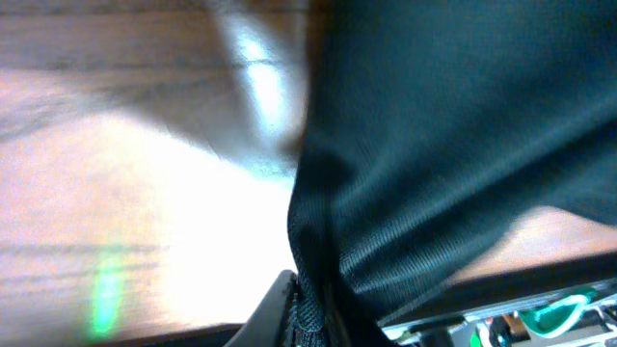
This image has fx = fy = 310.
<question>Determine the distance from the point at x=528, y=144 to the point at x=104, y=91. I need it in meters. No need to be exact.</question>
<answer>roughly 0.11 meters</answer>
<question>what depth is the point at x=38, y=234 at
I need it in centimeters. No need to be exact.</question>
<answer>roughly 9 centimeters</answer>
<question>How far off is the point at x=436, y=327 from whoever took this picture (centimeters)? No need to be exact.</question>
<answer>roughly 24 centimeters</answer>
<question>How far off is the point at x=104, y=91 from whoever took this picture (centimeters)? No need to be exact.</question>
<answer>roughly 6 centimeters</answer>
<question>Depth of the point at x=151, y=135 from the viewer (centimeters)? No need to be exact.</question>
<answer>roughly 7 centimeters</answer>
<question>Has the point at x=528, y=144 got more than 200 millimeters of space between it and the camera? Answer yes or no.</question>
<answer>no</answer>
